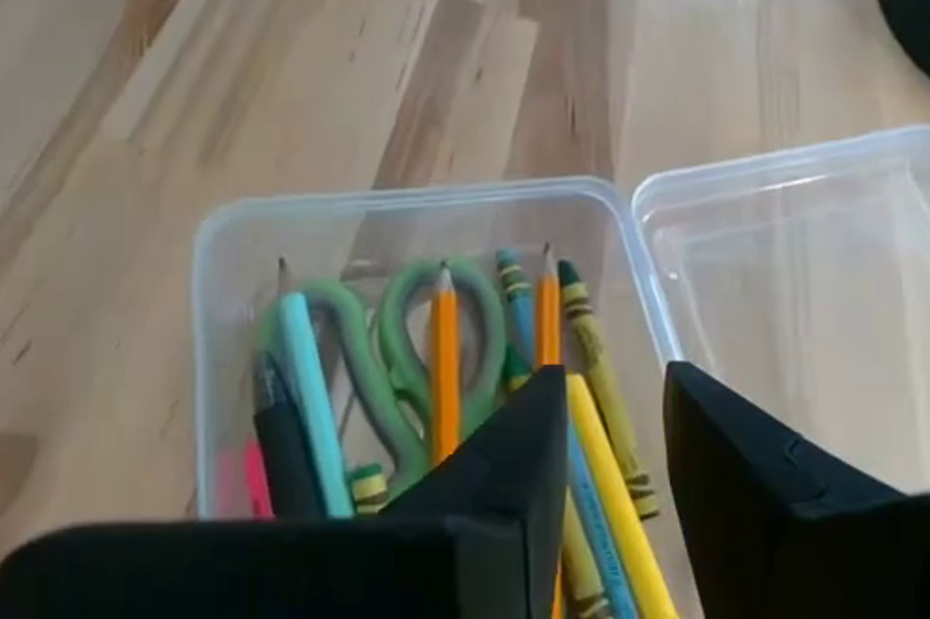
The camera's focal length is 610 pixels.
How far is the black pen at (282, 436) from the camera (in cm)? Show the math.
True span ~ 1.2 cm
Endpoints: (258, 443), (303, 432)
Span in the image = sqrt((303 - 258)**2 + (443 - 432)**2) = 46 px
Depth = focal length * true span / span in the image = 610 * 1.2 / 46 = 15.9 cm
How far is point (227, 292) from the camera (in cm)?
18.0
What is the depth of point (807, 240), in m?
0.257
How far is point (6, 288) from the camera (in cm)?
16.7
